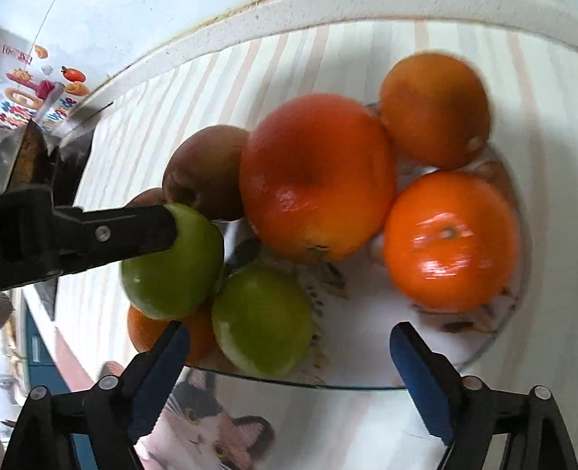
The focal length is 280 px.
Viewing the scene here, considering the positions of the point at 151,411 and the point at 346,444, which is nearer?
the point at 151,411

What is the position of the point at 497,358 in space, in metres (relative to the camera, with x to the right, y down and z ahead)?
(0.116, 0.067, 0.111)

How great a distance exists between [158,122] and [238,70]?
0.416 feet

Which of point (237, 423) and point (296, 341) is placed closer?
point (296, 341)

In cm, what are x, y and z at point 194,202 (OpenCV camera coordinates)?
(-5.2, -1.8, 14.7)

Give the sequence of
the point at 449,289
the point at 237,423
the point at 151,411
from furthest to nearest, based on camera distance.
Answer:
1. the point at 237,423
2. the point at 449,289
3. the point at 151,411

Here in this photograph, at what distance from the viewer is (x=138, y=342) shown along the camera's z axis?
0.490 ft

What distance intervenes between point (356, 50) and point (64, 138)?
2.886ft

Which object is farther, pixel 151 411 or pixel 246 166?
pixel 246 166

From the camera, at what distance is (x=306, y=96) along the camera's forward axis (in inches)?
4.66

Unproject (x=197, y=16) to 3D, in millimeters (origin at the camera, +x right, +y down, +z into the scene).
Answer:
(-106, -257, 239)

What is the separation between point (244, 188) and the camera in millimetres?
121

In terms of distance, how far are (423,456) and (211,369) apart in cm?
14.7

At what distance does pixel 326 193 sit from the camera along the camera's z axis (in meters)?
0.102

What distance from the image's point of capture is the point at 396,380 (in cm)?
11.4

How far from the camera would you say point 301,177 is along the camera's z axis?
0.339 ft

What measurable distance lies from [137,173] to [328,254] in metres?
0.286

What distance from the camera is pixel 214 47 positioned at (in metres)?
0.281

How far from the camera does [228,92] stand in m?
0.254

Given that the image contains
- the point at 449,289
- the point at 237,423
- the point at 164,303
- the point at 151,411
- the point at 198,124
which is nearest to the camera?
the point at 151,411

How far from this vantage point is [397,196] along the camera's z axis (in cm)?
11.3

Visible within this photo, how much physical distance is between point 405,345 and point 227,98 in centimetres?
26.2

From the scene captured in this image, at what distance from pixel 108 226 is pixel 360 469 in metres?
0.192
